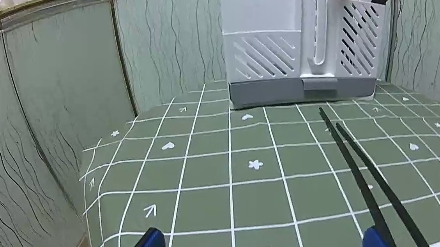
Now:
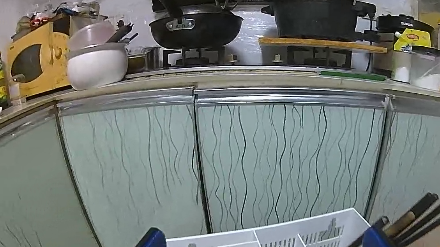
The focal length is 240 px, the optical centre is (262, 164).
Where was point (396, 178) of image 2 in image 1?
[412, 39]
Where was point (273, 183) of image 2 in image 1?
hidden
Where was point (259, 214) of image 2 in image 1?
hidden
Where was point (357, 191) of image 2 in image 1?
hidden
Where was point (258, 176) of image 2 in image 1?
hidden
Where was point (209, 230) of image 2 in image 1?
hidden
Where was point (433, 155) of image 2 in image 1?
out of view
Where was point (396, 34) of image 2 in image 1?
out of view
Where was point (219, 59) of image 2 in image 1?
out of view
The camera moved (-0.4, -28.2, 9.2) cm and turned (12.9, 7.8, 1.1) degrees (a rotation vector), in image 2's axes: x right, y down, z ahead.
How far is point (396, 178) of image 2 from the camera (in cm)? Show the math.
Same point in image 1: (412, 39)
Lens distortion: too large to triangulate
Depth by eye ≈ 57.4 cm
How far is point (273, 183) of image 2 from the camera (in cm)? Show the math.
Same point in image 1: hidden, so can't triangulate
Depth by eye ≈ 59.4 cm
